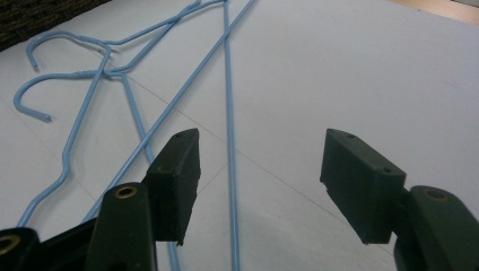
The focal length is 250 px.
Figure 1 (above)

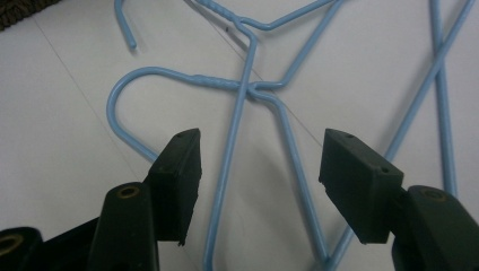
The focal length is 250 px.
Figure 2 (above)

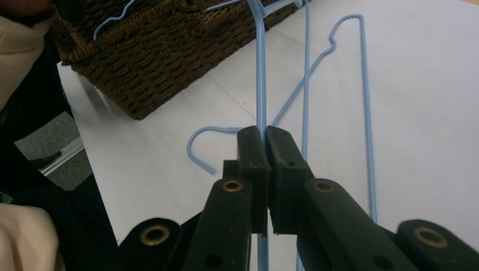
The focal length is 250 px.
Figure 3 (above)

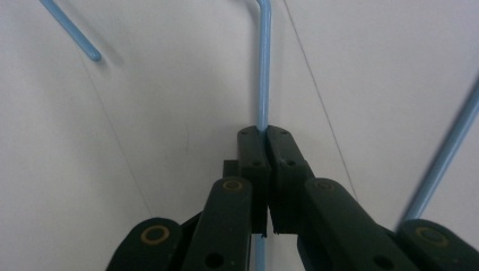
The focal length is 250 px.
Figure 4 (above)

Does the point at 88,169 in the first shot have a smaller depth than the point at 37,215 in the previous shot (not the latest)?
Yes.

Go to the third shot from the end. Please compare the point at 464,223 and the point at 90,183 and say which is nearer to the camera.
The point at 464,223.

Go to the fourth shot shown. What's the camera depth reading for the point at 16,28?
Approx. 0.107 meters.

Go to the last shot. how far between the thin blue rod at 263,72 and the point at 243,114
Approx. 0.020 meters.

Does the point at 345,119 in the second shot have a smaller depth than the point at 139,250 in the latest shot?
No.

